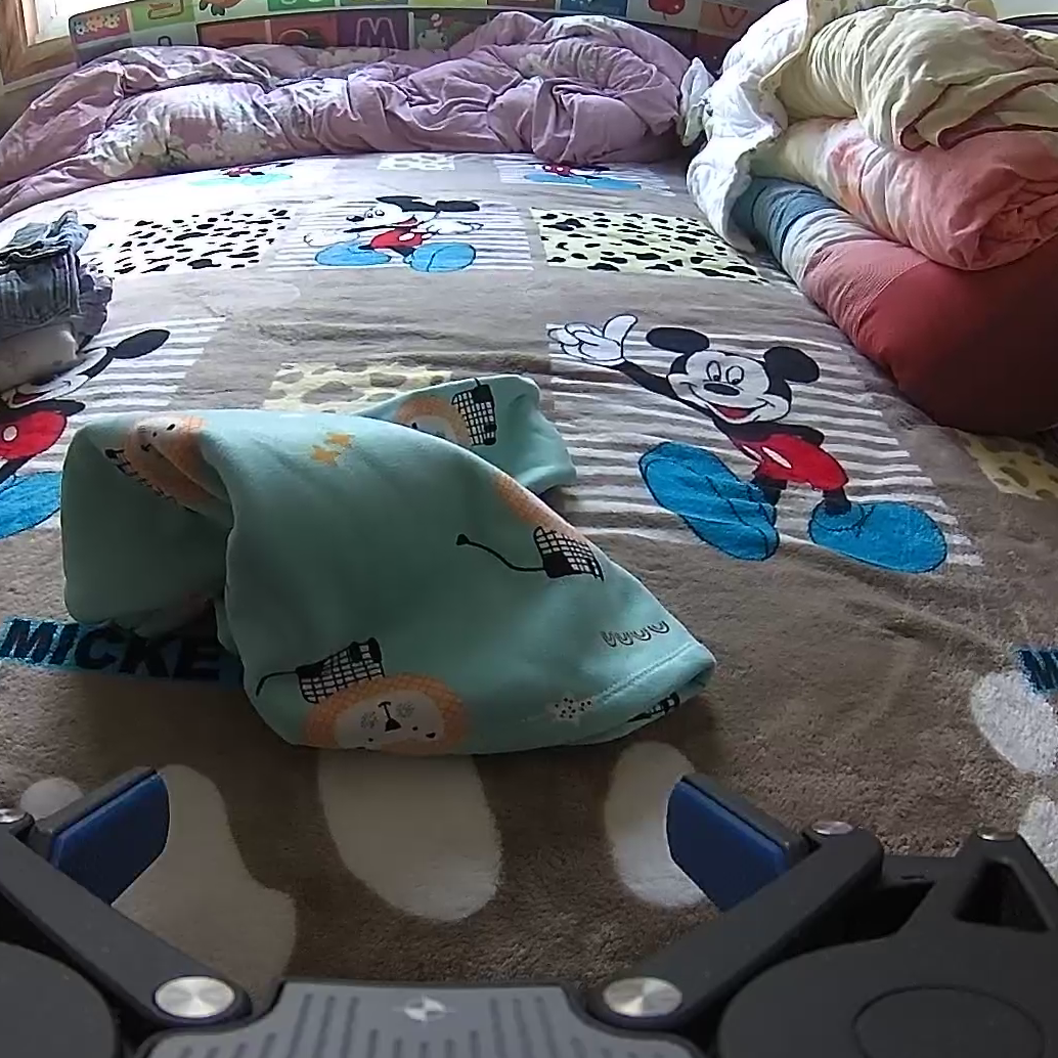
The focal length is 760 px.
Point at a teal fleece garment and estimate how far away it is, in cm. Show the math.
Location: (397, 596)
Opposite edges: (365, 412), (403, 752)
Span in the image = sqrt((403 - 365)**2 + (752 - 412)**2) = 342 px
Physical span ~ 14.5 cm
Distance = focal length * physical span / span in the image = 760 * 14.5 / 342 = 32.2 cm
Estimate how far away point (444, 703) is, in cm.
30.7
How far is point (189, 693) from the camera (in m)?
0.358
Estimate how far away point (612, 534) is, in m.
0.427
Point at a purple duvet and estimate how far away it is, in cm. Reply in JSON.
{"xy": [568, 88], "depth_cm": 122.6}
